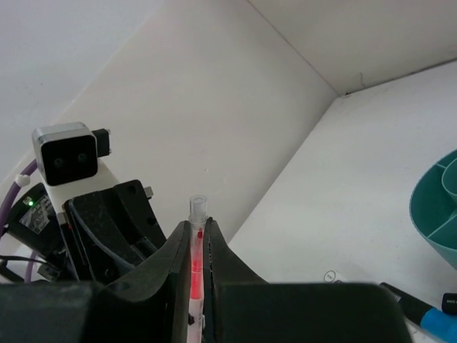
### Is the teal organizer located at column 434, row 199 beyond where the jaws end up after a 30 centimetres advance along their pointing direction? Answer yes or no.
no

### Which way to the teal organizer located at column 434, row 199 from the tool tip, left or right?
right

